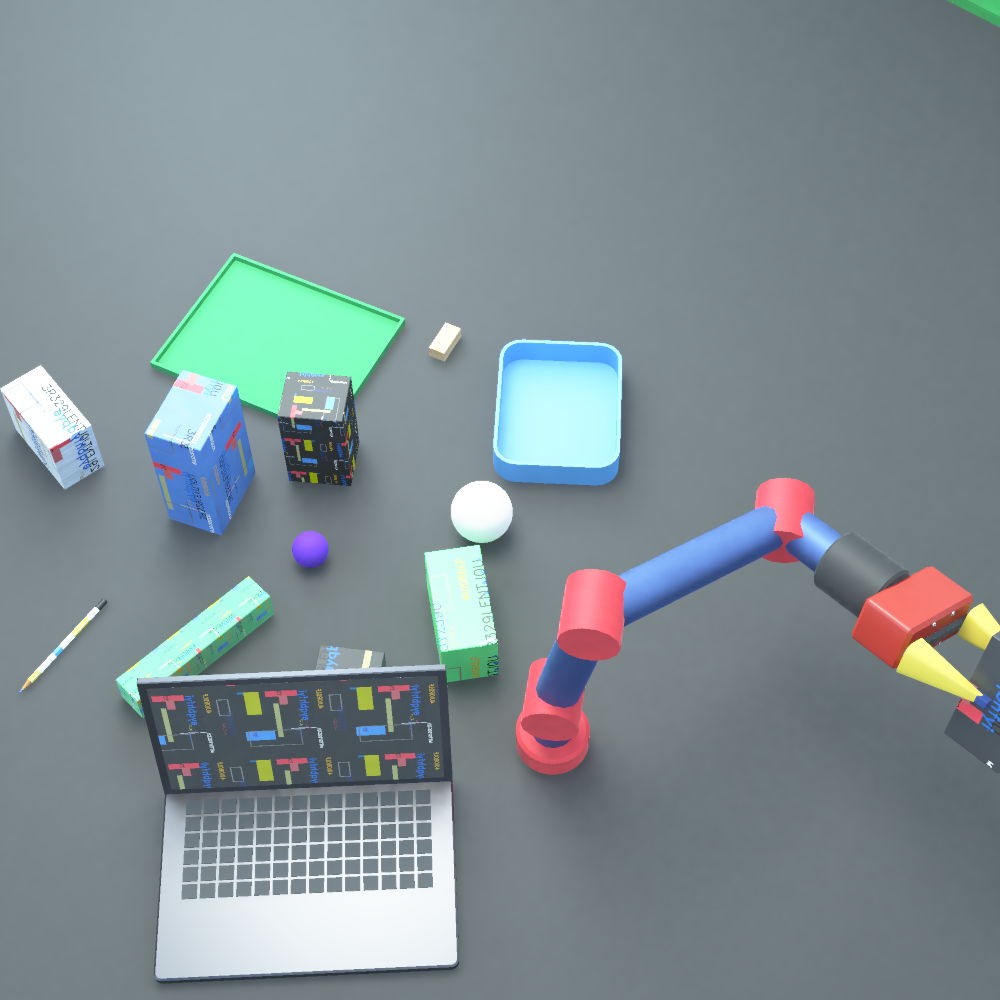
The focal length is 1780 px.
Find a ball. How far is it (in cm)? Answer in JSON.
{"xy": [310, 549], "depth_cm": 206.5}
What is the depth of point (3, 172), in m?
2.457
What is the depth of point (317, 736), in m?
1.864
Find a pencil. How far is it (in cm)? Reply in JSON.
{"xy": [65, 643], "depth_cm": 203.5}
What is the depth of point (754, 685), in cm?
200.7
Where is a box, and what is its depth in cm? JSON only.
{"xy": [201, 452], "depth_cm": 198.2}
